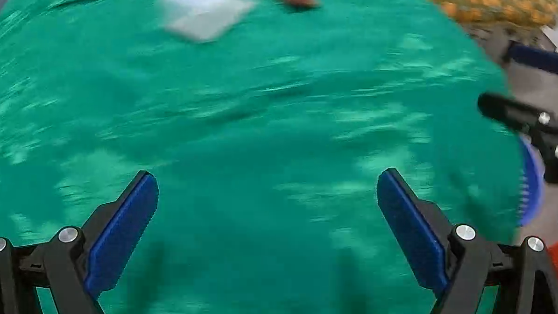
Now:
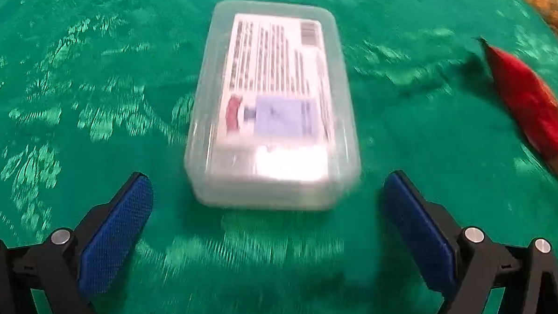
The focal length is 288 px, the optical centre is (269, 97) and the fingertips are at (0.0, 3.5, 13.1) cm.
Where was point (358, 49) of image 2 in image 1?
[185, 90]
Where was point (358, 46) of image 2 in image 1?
[187, 87]
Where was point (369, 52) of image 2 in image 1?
[191, 91]
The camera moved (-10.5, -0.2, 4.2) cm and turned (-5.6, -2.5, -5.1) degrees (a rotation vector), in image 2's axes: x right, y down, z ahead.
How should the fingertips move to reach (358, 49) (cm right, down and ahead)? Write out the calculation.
Same point in image 1: (185, 90)
Lens distortion: small
Without the rotation = (185, 90) rotated by (5.6, 2.5, 5.1) degrees = (200, 55)
Disparity in x = 200 - 358 = -158 px
Pixels from centre = 200 - 269 = -69 px
Depth = (focal length · move right - pixels from centre · move ahead) / disparity = (288 · (-10.5) - (-69) · 4.2) / (-158) = (-3024 - (-289.8)) / (-158) = -2734.2 / (-158) = 17.3 cm
Right of the camera ≈ 5.6 cm
Down from the camera ≈ -3.0 cm
Offset = (right, down, depth) - fingertips = (5.6, -3.0, 17.3) - (0.0, 3.5, 13.1) = (5.6, -6.5, 4.2) cm
Between the fingers? no
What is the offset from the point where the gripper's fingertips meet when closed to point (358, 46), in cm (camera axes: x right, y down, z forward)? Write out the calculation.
Same point in image 1: (187, 87)
Lens distortion: small
Without the rotation = (187, 87) rotated by (5.6, 2.5, 5.1) degrees = (202, 52)
Disparity in x = 202 - 358 = -156 px
Pixels from centre = 202 - 269 = -67 px
Depth = (focal length · move right - pixels from centre · move ahead) / disparity = (288 · (-10.5) - (-67) · 4.2) / (-156) = (-3024 - (-281.4)) / (-156) = -2742.6 / (-156) = 17.6 cm
Right of the camera ≈ 5.8 cm
Down from the camera ≈ -3.3 cm
Offset = (right, down, depth) - fingertips = (5.8, -3.3, 17.6) - (0.0, 3.5, 13.1) = (5.8, -6.8, 4.5) cm
Between the fingers? no
